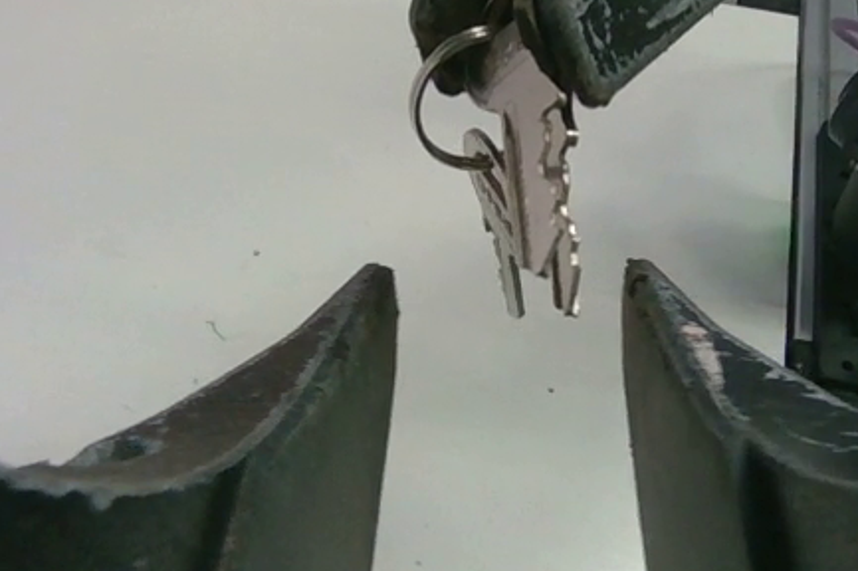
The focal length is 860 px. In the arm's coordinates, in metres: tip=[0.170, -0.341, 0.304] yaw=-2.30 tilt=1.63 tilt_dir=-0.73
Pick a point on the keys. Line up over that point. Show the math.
Keys: at (534, 199)
Spot straight below the gripper: (509, 278)
Error right in the image ≈ 0.004 m
Error up in the image ≈ -0.018 m (measured in the arm's xy plane; from this camera angle, the point appears above the landing spot)
Image right, in the arm's axes = (cos(yaw), sin(yaw)) = (cos(-2.30), sin(-2.30)) = (-0.666, -0.746)
Image up, in the arm's axes = (-sin(yaw), cos(yaw)) = (0.746, -0.666)
Move = error right × image right + error up × image up = 0.004 × (-0.666, -0.746) + (-0.018) × (0.746, -0.666) = (-0.016, 0.009) m
Goal = tip + move = (0.170, -0.341) + (-0.016, 0.009) = (0.154, -0.332) m
Length of the move = √((-0.016)² + 0.009²) = 0.018 m
Lined up before the move (within 0.02 m)? 0.018 < 0.02, so yes
